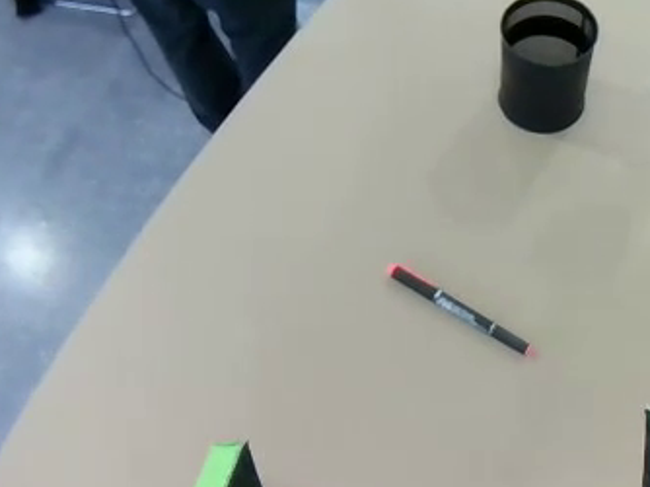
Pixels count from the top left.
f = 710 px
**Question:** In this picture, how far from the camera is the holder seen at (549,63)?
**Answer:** About 53.9 centimeters.

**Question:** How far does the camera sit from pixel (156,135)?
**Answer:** About 193.0 centimeters.

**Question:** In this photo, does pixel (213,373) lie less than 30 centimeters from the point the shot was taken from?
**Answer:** No.

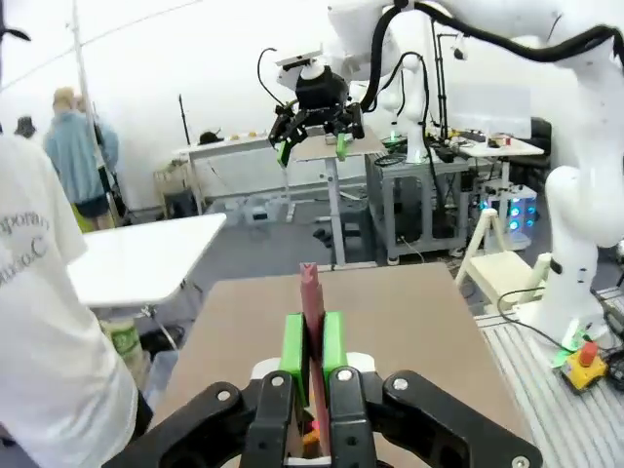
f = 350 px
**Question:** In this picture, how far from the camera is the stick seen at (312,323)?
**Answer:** About 14.2 centimeters.

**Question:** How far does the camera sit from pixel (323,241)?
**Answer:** About 319.2 centimeters.

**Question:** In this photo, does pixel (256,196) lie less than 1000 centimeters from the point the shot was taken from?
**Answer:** Yes.

